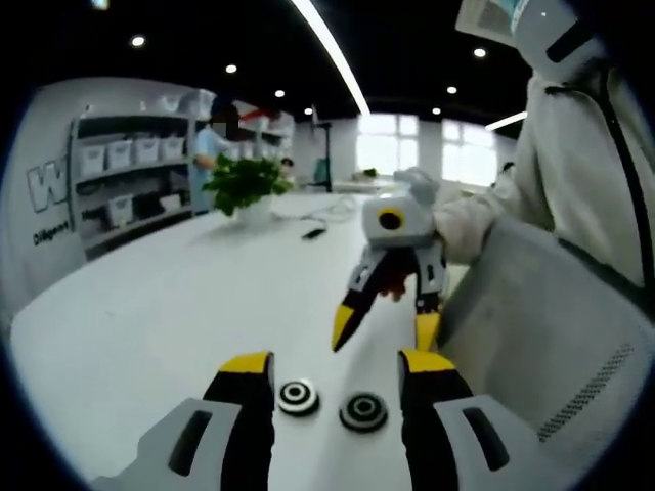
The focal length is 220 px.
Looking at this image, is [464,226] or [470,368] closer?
[470,368]

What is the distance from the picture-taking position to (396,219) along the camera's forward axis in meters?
0.21

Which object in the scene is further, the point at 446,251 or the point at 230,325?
the point at 230,325

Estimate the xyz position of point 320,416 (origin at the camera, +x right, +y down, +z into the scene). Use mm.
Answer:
(-11, 162, 167)

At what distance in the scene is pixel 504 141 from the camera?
363.8 centimetres

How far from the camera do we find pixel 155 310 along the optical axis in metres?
0.30

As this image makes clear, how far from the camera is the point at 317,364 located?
23.4 cm

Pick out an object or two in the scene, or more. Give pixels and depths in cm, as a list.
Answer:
- potted plant (243, 182): 72.0 cm

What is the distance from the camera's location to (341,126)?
473.0cm

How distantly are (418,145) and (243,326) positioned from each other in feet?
17.28

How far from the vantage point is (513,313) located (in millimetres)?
182

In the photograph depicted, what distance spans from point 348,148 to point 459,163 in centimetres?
269.1

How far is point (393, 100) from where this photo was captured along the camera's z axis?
366.4 cm

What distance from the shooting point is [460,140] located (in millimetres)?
4029

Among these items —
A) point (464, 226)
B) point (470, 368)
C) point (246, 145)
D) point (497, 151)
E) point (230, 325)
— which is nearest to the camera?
point (470, 368)

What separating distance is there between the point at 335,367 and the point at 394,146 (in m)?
5.21

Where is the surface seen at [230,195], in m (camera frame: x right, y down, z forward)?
(-0.379, -0.204, 0.731)

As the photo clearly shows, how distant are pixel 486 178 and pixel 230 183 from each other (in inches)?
216.18
